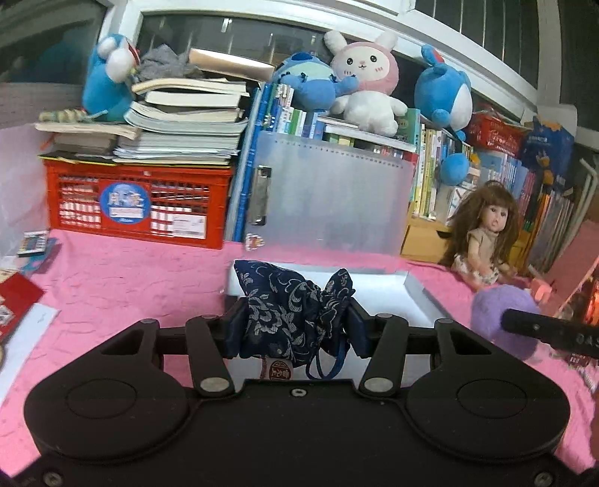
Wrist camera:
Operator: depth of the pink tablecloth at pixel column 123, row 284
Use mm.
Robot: 324 mm.
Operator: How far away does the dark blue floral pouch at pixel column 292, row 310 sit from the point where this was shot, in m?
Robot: 0.131 m.
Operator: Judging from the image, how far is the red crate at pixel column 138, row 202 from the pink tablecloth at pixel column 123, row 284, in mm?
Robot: 172 mm.
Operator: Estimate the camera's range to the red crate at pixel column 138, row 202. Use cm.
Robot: 43.2 cm.
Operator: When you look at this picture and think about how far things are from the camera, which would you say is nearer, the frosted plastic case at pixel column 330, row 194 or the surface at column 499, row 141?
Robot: The frosted plastic case at pixel column 330, row 194.
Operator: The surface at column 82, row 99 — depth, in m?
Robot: 0.365 m.
